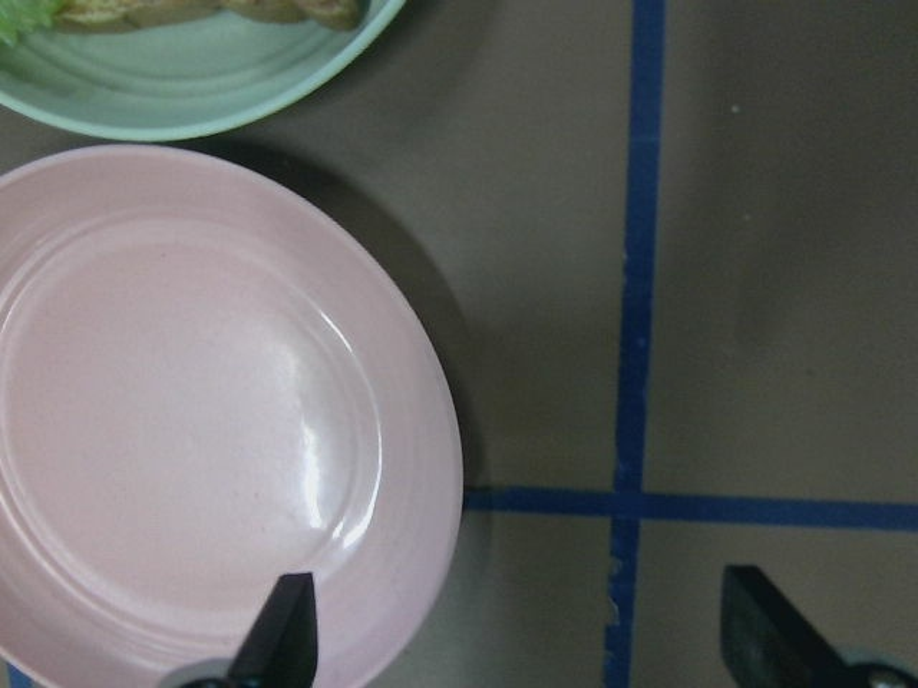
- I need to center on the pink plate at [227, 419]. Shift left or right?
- left
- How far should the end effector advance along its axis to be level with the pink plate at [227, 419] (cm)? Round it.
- 8 cm
